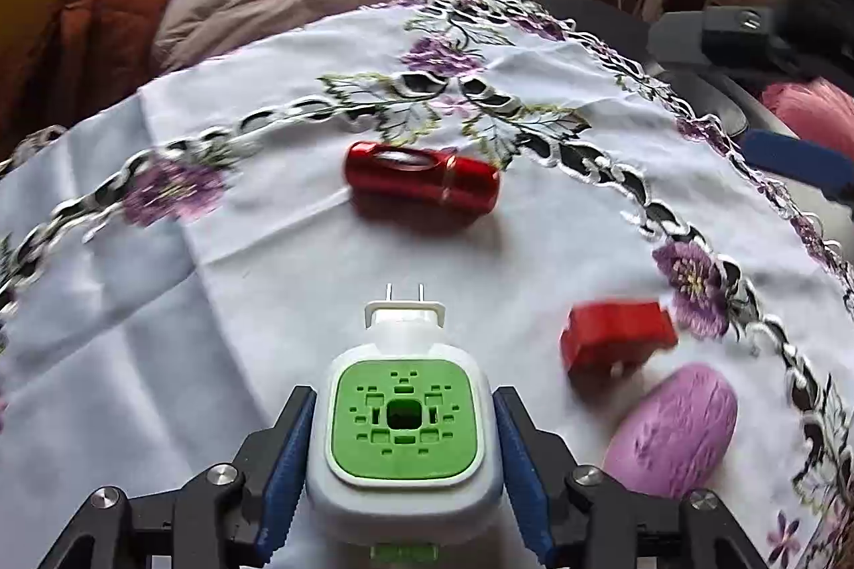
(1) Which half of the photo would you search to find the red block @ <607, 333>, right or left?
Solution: right
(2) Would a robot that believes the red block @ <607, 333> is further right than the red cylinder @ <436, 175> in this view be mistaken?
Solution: no
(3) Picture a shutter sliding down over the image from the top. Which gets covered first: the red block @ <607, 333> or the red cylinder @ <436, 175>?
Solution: the red cylinder
